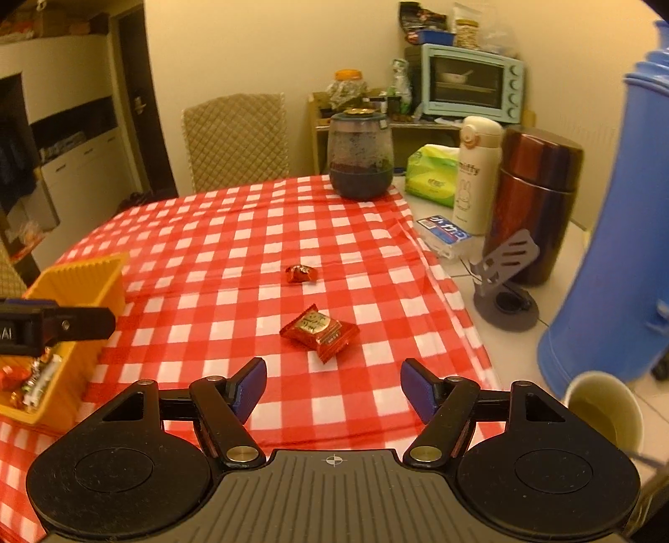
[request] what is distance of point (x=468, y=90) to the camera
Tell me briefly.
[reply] 0.986 meters or so.
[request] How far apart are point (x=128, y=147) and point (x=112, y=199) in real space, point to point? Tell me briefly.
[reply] It's about 0.620 meters.
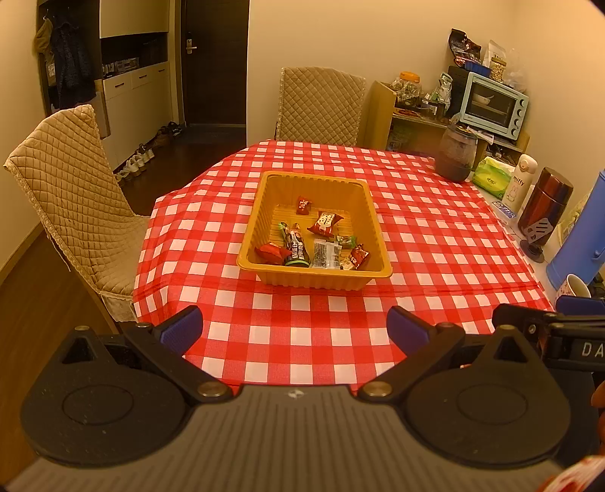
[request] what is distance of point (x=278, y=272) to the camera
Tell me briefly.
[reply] 0.376 meters or so.
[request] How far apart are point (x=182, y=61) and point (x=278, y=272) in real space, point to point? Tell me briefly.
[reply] It's about 3.406 meters.
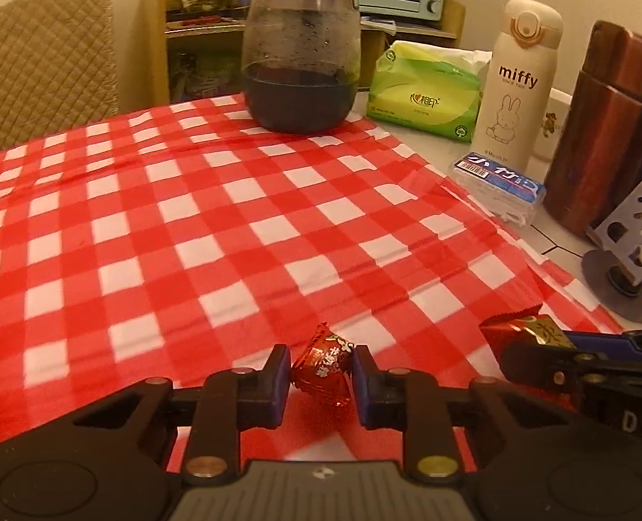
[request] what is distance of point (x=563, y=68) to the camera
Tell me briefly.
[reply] 0.793 meters or so.
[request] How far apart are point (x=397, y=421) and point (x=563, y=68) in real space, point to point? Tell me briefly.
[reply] It's about 1.071 meters.
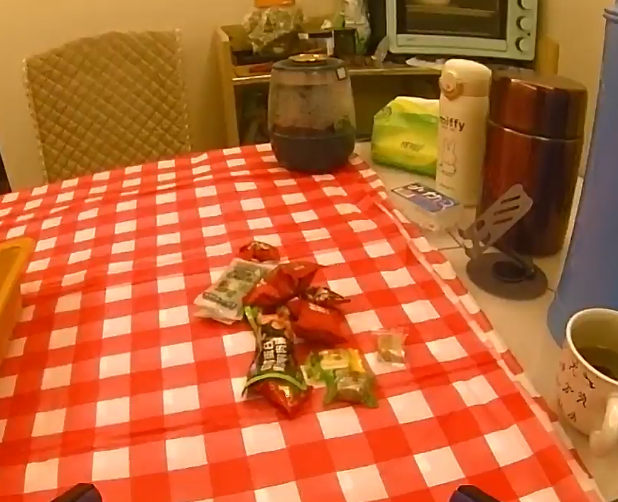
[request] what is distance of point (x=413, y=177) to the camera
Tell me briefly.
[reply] 0.781 meters or so.
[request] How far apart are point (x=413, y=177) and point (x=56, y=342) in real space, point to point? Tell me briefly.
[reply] It's about 0.544 meters.
